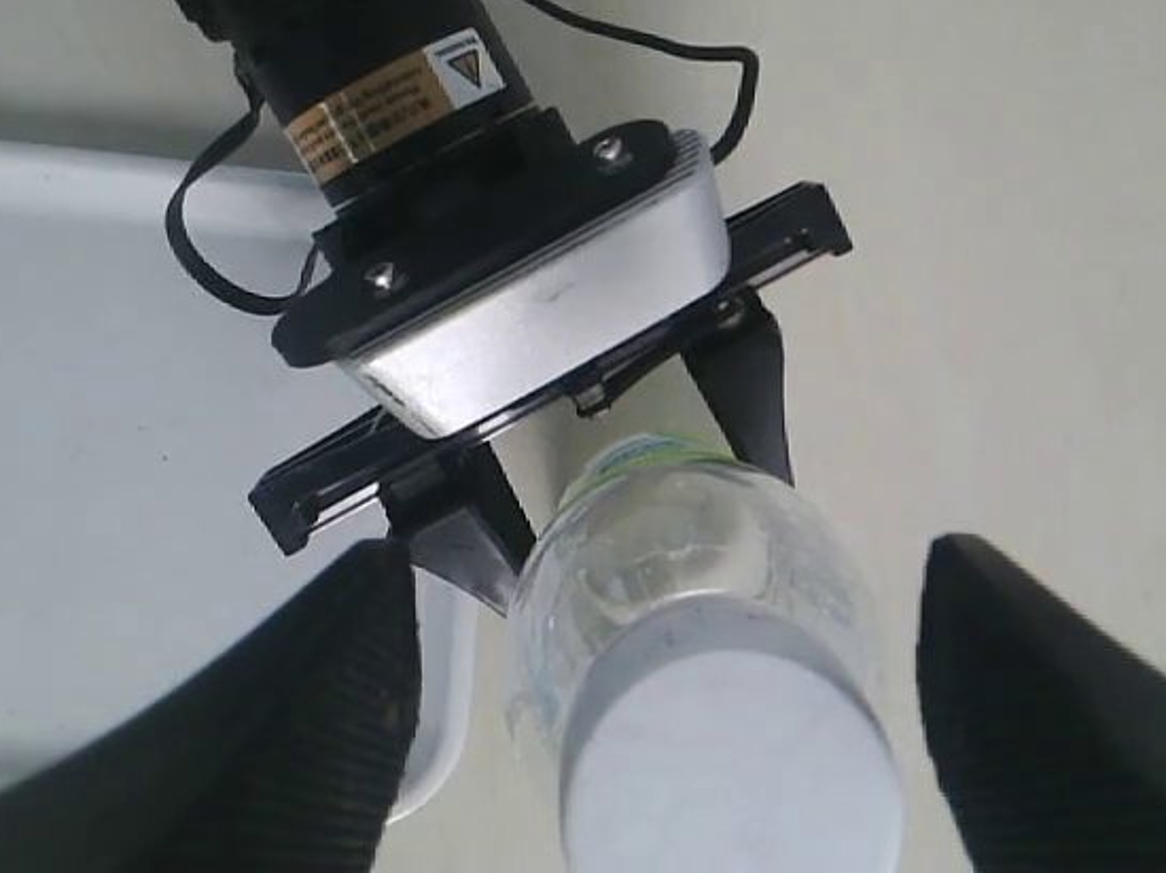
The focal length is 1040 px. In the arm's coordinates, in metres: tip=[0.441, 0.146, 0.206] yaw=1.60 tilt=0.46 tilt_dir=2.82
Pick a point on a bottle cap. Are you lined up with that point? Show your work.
Bottle cap: at (728, 770)
Going straight down, the gripper lands at: (669, 609)
Gap right in the picture: about 0.006 m
Gap up in the picture: about -0.016 m
Picture right, in the arm's axes = (cos(yaw), sin(yaw)) = (cos(1.60), sin(1.60)) = (-0.029, 1.000)
Picture up, in the arm's axes = (-sin(yaw), cos(yaw)) = (-1.000, -0.029)
Move = gap right * picture right + gap up * picture up = 0.006 * (-0.029, 1.000) + (-0.016) * (-1.000, -0.029) = (0.016, 0.006) m
Goal = tip + move = (0.441, 0.146) + (0.016, 0.006) = (0.457, 0.152) m
Length of the move = sqrt(0.016^2 + 0.006^2) = 0.017 m
Lined up (within 0.02 m)? 0.017 < 0.02, so yes
